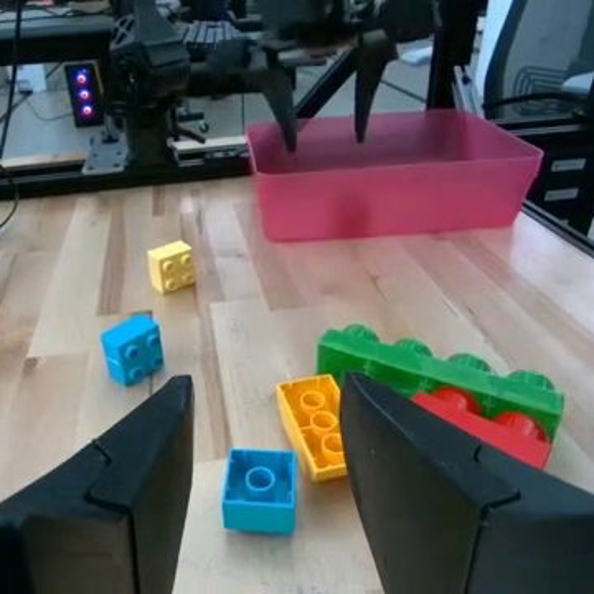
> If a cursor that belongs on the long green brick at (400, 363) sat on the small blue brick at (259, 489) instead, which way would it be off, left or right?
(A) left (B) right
A
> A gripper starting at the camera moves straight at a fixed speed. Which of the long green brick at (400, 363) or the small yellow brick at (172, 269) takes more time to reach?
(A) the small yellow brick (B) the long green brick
A
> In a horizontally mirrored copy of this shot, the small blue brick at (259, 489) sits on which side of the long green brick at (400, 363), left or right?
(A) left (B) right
B
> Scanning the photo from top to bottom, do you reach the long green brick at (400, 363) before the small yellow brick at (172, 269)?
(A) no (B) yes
A
